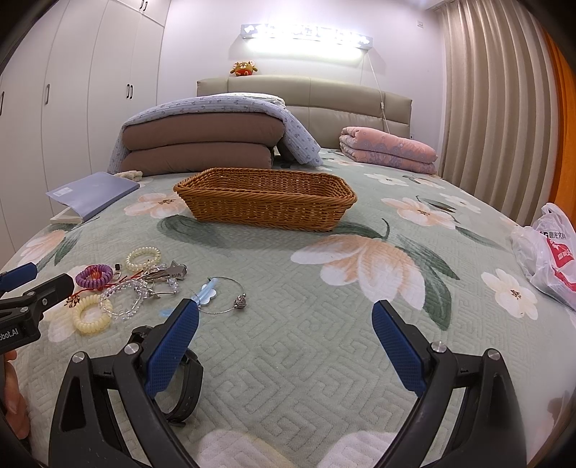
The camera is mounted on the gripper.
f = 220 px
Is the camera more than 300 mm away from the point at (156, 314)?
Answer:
nope
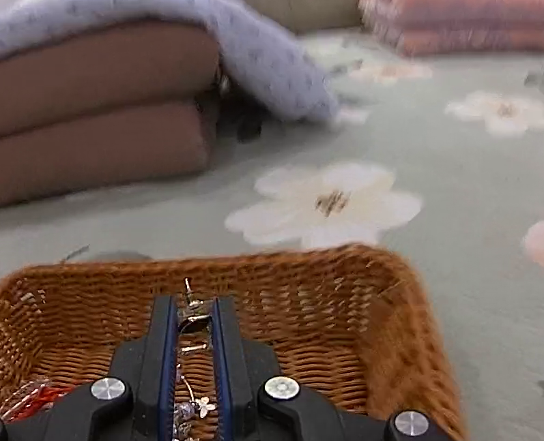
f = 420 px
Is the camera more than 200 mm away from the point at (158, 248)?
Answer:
yep
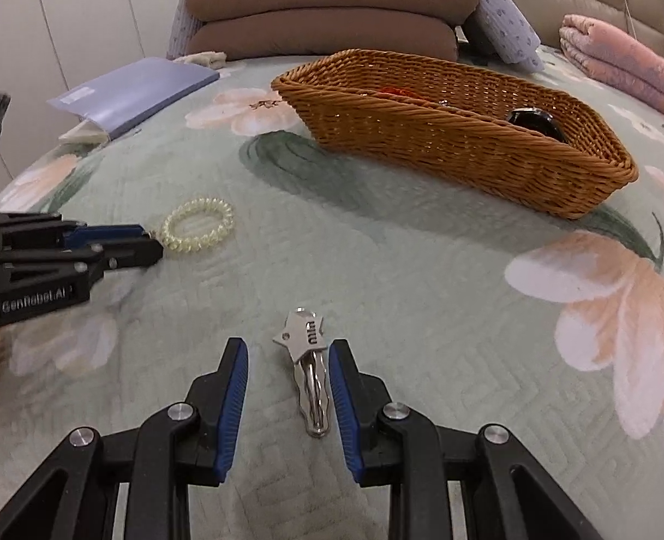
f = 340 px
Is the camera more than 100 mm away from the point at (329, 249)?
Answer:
yep
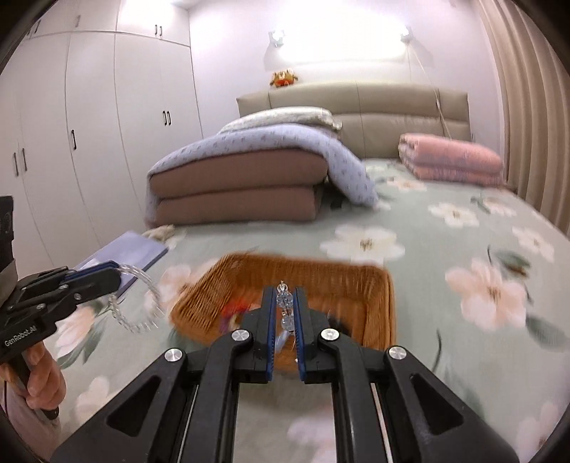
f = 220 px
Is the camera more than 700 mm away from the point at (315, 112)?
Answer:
yep
